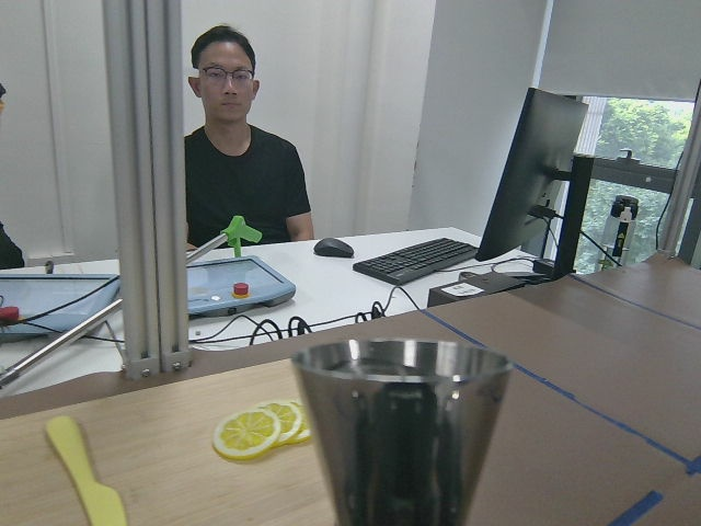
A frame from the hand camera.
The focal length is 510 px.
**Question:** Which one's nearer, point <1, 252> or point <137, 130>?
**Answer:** point <137, 130>

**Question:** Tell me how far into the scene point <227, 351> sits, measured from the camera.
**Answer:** 60.7 cm

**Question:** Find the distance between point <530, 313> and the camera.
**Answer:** 82.7 cm

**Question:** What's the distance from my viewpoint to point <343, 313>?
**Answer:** 100.8 cm

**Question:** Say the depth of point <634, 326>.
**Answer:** 81.9 cm

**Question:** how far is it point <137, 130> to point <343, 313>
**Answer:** 61.3 cm

